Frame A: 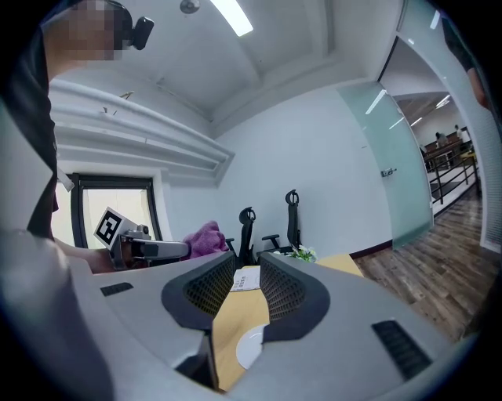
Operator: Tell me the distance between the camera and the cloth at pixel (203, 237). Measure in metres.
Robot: About 0.19 m
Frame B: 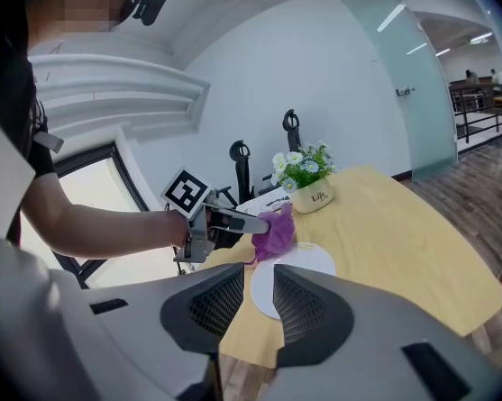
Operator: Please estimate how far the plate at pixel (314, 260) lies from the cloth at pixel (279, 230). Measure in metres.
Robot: About 0.08 m
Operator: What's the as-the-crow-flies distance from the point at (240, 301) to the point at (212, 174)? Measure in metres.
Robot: About 1.99 m
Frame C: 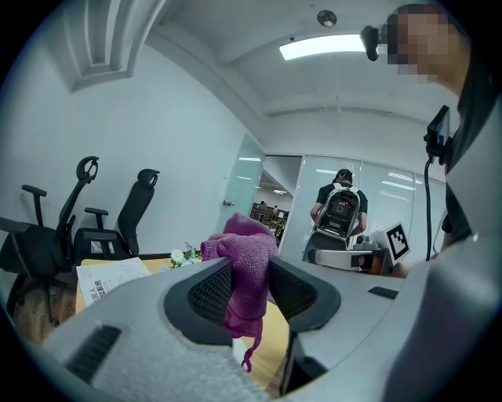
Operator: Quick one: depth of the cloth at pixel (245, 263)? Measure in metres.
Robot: About 0.09 m
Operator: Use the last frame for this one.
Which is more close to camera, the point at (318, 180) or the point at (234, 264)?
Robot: The point at (234, 264)
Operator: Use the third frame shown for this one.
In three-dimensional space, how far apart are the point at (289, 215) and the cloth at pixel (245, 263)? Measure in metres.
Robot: About 2.25 m
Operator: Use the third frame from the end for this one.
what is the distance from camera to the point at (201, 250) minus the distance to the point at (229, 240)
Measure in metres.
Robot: About -1.52 m
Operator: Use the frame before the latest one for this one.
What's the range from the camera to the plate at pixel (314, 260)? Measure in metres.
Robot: About 0.22 m
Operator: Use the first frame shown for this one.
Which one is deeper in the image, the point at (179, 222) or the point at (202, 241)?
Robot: The point at (179, 222)
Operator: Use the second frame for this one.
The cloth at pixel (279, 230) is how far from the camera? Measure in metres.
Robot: About 0.25 m
